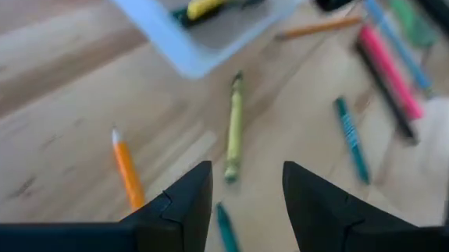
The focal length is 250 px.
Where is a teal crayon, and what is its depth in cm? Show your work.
Location: (351, 136)
Edges: (338, 98), (368, 184)
Size in the image = √((368 - 338)² + (184 - 98)²) = 91 px
Physical size ≈ 9.8 cm
Distance from the camera = focal length · physical size / size in the image = 250 · 9.8 / 91 = 26.9 cm
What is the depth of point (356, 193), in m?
0.250
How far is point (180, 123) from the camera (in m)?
0.189
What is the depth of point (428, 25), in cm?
51.4
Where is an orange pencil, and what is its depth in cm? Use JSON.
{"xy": [134, 189], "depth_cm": 15.5}
